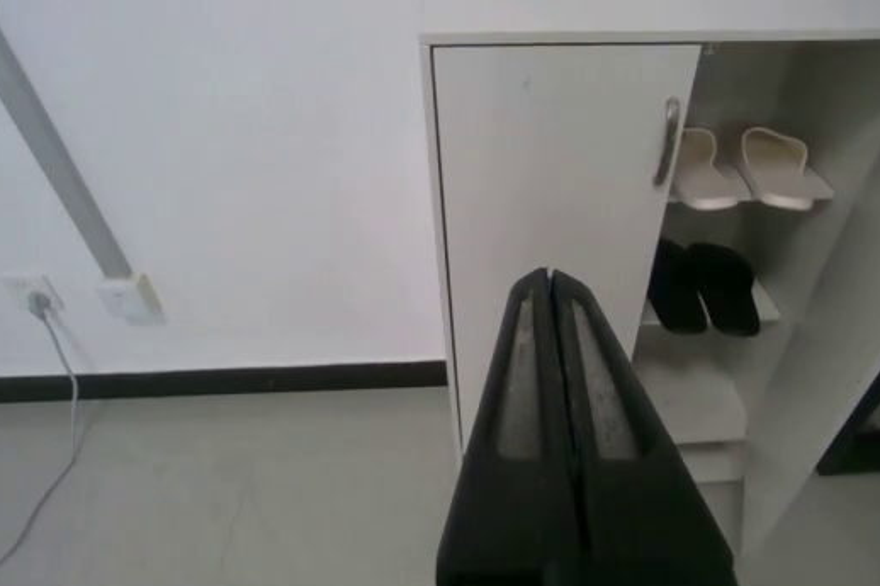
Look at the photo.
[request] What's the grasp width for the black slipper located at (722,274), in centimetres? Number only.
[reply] 10.1
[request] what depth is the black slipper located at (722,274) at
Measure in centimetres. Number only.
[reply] 98.5
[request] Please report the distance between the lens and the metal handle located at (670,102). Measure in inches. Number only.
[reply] 23.7
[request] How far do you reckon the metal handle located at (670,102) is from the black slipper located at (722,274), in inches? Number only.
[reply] 18.4
